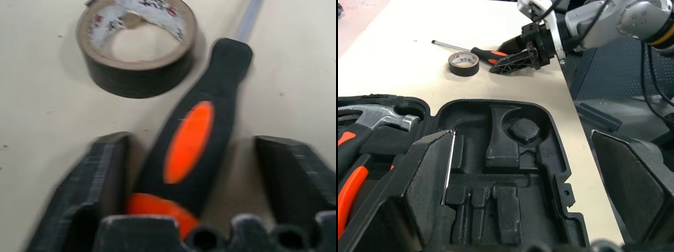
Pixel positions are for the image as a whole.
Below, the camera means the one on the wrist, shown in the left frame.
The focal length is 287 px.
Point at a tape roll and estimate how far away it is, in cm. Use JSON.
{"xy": [137, 39], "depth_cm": 13.2}
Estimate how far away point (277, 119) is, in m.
0.116
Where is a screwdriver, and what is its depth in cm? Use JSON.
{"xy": [195, 144], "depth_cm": 9.6}
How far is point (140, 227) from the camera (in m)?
0.058
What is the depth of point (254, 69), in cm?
12.8
